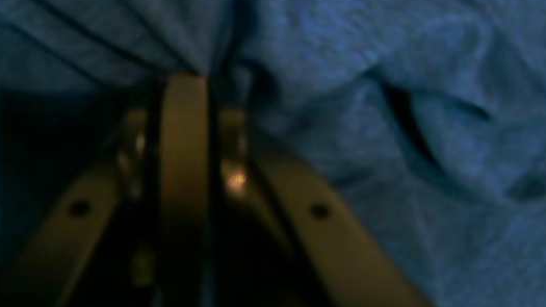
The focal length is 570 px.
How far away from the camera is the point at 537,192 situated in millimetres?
146

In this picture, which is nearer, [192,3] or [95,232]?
[95,232]

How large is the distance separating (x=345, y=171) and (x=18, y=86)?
8.3 cm

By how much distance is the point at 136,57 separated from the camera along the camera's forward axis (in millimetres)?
124

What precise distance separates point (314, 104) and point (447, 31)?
3.2cm

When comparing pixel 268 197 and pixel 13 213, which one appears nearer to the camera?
pixel 268 197

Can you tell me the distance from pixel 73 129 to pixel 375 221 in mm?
78

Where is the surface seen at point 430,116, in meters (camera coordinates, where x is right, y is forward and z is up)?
(0.035, 0.136, 0.008)

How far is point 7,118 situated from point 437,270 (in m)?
0.115

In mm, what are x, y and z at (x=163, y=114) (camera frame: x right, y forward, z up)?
(-19, 97, 7)

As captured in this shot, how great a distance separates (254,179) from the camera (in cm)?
9.3

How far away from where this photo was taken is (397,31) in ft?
0.413

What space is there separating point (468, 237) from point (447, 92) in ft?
0.129

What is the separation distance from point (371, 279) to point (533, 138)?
0.090 m

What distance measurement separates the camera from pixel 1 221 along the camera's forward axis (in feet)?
0.473

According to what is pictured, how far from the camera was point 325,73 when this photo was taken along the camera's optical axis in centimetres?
12.3

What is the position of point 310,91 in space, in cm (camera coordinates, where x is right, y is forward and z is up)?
(0.7, 12.4, 1.3)

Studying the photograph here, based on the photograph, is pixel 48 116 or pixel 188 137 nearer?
pixel 188 137

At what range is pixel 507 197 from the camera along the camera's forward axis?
0.472ft

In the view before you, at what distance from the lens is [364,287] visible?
70mm

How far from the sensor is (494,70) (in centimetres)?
13.8
